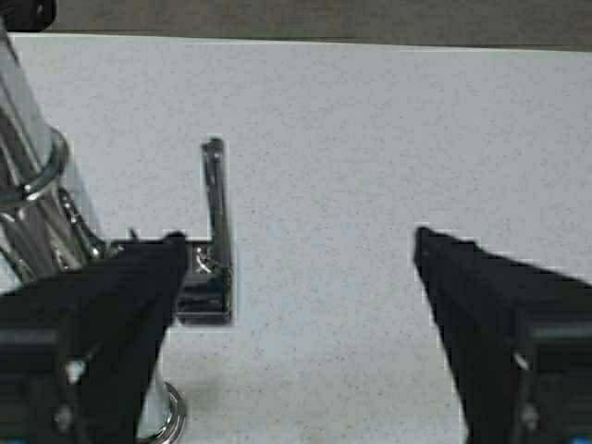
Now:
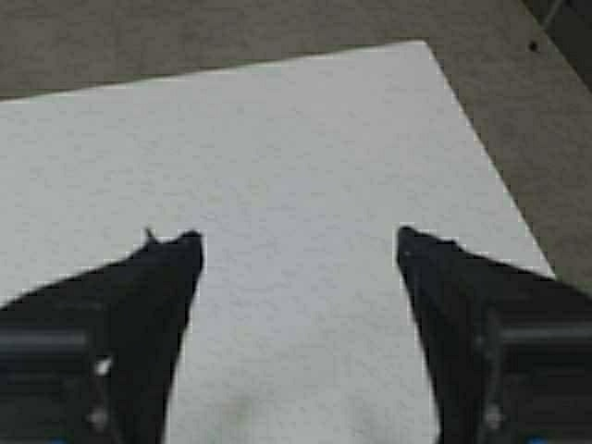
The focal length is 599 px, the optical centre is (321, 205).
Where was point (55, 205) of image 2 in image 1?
[285, 146]
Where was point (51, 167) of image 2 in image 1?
[283, 112]
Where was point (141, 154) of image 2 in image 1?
[367, 117]
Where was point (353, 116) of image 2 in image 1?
[577, 125]
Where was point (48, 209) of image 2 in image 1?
[279, 148]
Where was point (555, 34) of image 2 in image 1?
out of view
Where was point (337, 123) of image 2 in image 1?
[560, 129]
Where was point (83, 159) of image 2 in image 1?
[313, 111]
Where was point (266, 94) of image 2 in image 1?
[491, 88]
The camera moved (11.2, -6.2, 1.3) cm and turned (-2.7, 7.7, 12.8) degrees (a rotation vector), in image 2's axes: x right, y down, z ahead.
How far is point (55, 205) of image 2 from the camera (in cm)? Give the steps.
Match in image 1: (285, 146)
Lens distortion: small
Without the rotation = (285, 146) rotated by (2.7, -7.7, -12.8) degrees = (188, 135)
Disparity in x = 188 - 55 = 133 px
Pixels from centre = 188 - 321 = -133 px
Depth = (focal length * move right - pixels from centre * move ahead) / disparity = (599 * 11.2 - (-133) * 1.3) / 133 = (6708.8 - (-172.9)) / 133 = 6881.7 / 133 = 51.7 cm
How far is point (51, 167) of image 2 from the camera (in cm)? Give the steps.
Match in image 1: (283, 112)
Lens distortion: small
Without the rotation = (283, 112) rotated by (2.7, -7.7, -12.8) degrees = (177, 101)
Disparity in x = 177 - 51 = 126 px
Pixels from centre = 177 - 321 = -144 px
Depth = (focal length * move right - pixels from centre * move ahead) / disparity = (599 * 11.2 - (-144) * 1.3) / 126 = (6708.8 - (-187.2)) / 126 = 6896 / 126 = 54.7 cm
